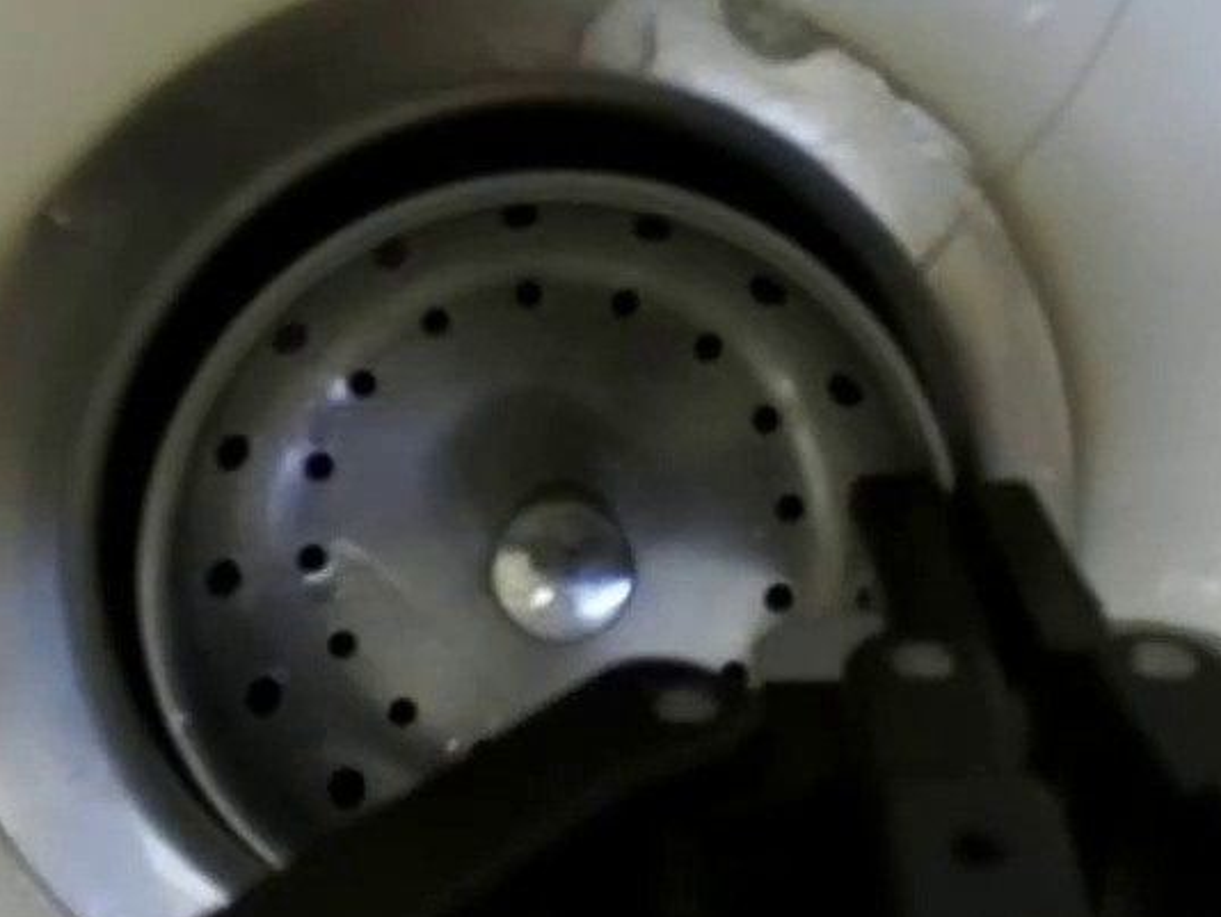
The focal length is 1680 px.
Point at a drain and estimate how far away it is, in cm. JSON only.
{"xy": [522, 435], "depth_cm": 16.0}
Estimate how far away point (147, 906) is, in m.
0.159
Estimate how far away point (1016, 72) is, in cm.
15.8
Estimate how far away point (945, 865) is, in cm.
9.5
